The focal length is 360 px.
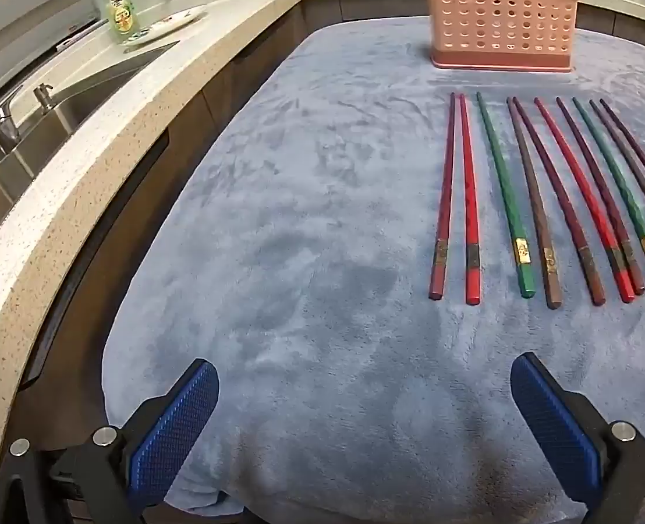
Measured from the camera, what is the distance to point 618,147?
0.23 m

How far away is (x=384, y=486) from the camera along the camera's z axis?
0.464ft

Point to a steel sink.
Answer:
(11, 178)

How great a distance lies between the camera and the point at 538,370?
3.57 inches

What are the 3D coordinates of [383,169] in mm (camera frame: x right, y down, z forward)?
(47, -72, 269)

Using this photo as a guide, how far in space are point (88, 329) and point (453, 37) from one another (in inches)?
19.06

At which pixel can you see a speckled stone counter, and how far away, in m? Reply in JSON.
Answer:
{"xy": [87, 149], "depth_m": 0.278}

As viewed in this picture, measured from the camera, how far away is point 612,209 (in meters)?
0.19

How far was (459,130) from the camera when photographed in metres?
0.28

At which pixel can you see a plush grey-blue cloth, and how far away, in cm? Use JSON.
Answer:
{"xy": [337, 236], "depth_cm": 23.7}

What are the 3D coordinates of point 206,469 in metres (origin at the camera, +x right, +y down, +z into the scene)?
(-0.068, 0.116, 0.170)

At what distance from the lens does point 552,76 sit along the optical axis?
0.32 metres

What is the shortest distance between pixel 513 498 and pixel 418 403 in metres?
0.07

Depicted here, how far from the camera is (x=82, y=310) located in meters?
0.26

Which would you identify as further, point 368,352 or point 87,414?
point 87,414

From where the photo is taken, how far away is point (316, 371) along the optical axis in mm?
184

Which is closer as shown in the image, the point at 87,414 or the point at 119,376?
the point at 119,376

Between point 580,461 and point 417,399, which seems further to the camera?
point 417,399

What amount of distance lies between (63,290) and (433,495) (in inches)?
11.57

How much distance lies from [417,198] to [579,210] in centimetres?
12.0
